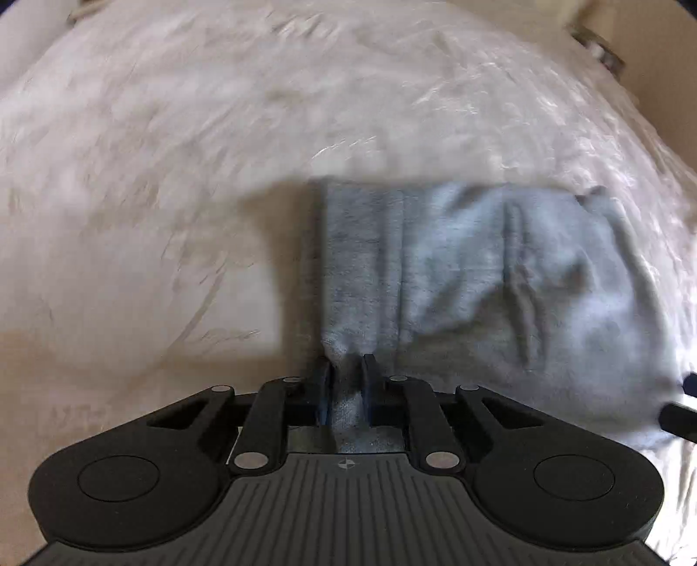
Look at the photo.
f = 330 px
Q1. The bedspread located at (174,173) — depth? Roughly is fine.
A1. 7 inches

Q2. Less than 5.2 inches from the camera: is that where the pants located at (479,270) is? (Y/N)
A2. N

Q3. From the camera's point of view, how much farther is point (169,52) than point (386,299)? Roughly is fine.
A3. 4 inches

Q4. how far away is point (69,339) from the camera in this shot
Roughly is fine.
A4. 5 inches

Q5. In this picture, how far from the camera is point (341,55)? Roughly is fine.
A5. 11 inches

